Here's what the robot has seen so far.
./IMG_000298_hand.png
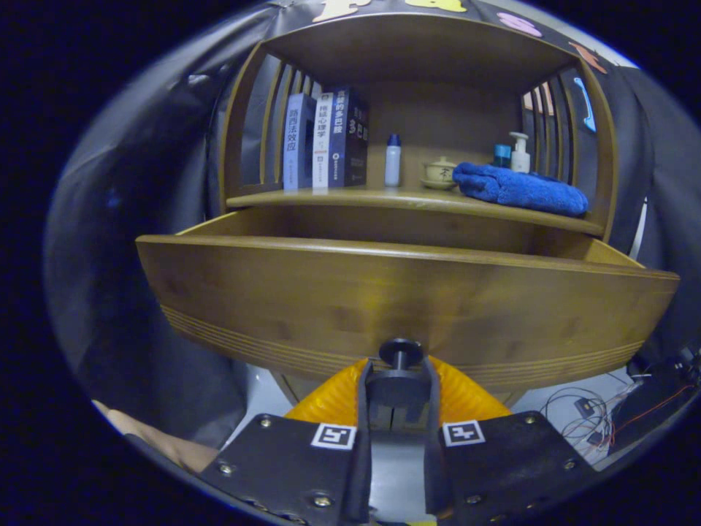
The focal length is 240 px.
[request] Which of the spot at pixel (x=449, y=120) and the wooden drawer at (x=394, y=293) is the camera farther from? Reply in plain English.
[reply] The spot at pixel (x=449, y=120) is the farther one.
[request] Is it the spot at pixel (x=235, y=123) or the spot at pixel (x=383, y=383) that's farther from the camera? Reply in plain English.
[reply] I think the spot at pixel (x=235, y=123).
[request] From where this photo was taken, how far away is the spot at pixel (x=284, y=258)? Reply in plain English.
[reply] 15.1 cm from the camera.
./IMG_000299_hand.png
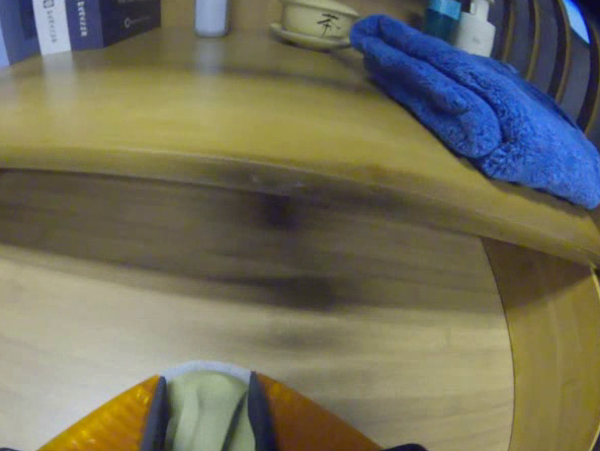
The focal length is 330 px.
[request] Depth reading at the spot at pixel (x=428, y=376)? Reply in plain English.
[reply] 19.8 cm from the camera.
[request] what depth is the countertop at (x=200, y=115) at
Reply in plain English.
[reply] 13.9 cm from the camera.
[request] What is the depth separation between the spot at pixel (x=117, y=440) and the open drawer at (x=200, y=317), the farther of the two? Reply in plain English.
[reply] by 12.5 cm
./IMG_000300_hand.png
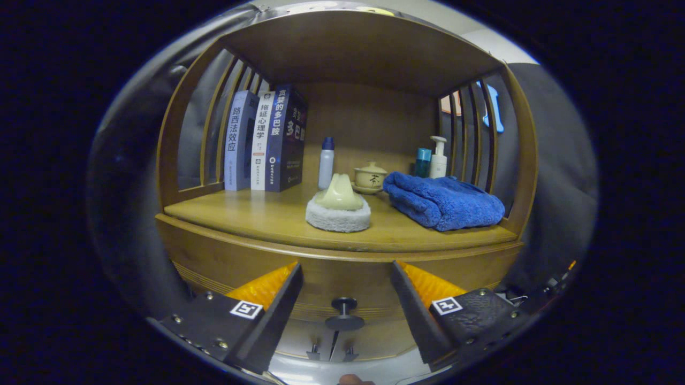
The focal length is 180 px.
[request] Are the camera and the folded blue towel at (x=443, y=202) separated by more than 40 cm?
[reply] No.
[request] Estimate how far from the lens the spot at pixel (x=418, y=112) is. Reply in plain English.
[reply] Close to 45.4 cm.
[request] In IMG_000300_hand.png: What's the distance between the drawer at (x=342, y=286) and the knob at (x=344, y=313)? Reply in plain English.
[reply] Roughly 3.2 cm.
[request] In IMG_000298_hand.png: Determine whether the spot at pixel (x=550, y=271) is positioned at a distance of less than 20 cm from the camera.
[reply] Yes.
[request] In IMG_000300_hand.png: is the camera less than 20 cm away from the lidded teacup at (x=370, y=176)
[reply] No.
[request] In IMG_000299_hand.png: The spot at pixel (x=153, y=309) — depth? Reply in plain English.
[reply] 18.7 cm or so.
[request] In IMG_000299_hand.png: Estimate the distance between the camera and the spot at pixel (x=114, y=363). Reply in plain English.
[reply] I'd say 15.3 cm.
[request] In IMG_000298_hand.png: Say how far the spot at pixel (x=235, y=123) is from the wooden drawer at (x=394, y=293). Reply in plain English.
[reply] Just about 36.6 cm.
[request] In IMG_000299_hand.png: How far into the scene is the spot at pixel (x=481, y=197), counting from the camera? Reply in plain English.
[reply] The spot at pixel (x=481, y=197) sits about 14.7 cm away.
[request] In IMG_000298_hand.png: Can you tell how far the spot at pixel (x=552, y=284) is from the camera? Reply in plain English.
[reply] Its depth is about 11.1 cm.
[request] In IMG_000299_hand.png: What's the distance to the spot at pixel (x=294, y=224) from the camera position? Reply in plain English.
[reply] 27.0 cm or so.
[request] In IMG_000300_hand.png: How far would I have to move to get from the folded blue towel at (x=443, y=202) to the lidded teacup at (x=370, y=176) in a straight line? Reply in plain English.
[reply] About 20.9 cm.
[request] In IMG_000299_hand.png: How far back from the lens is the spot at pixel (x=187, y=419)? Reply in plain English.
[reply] It's 10.6 cm away.
